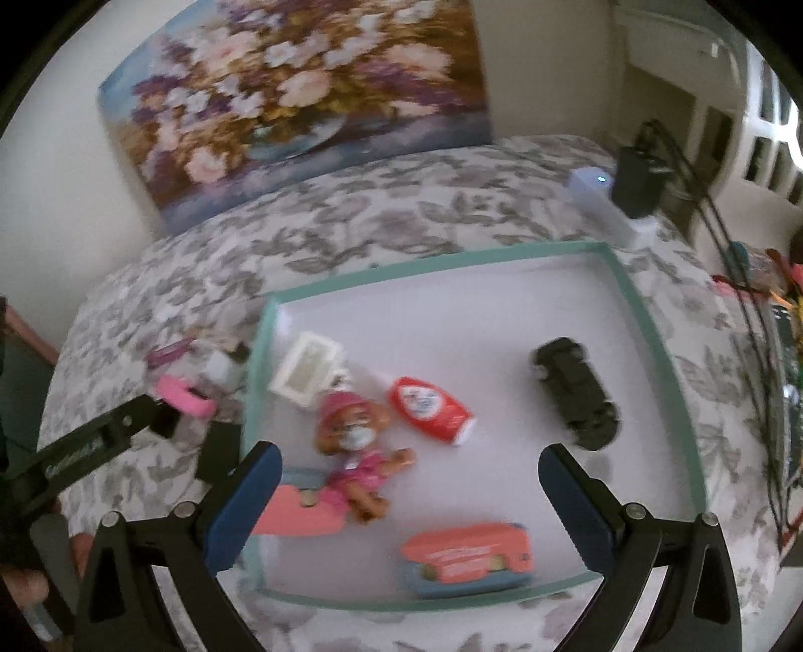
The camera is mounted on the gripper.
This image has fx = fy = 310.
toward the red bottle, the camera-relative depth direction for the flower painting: closer
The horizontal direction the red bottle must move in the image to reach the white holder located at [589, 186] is right.
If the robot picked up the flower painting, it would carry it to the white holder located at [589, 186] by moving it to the right in the frame.
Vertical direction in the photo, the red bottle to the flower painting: up.
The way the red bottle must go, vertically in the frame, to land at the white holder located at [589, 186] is up.
